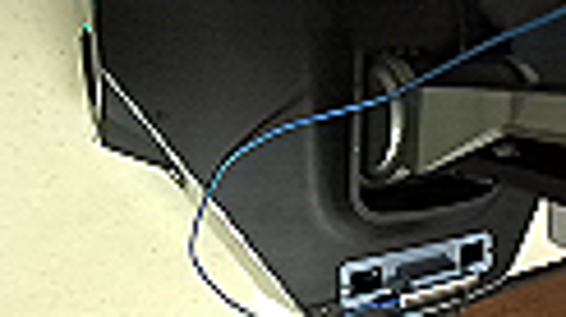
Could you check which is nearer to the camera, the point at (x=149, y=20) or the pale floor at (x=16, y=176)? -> The point at (x=149, y=20).
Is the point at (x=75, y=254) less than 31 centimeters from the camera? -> Nope.
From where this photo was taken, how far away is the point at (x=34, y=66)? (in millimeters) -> 626 millimeters.
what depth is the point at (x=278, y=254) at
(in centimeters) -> 43.0 centimeters.
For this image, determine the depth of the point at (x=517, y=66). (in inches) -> 16.0 inches.
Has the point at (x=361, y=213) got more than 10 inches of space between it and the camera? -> Yep.
